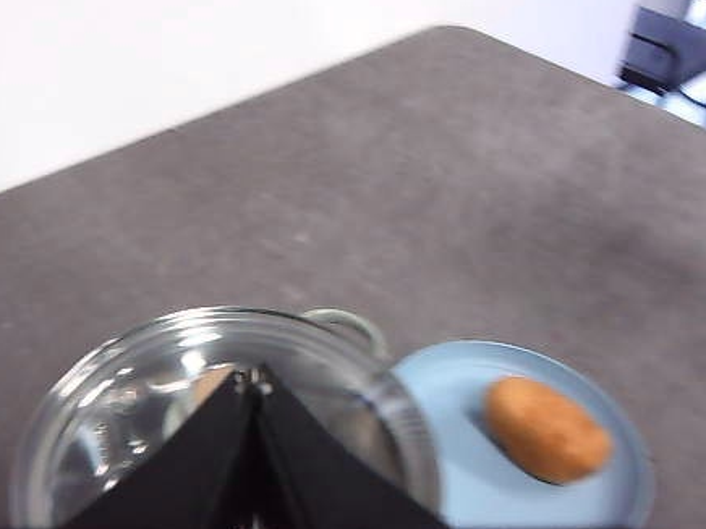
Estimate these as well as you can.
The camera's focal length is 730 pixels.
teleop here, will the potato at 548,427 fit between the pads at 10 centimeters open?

Yes.

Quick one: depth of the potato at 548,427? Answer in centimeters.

Roughly 53.4 centimeters.

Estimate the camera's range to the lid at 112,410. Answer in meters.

Roughly 0.467 meters.

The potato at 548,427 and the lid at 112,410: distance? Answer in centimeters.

Roughly 31.1 centimeters.

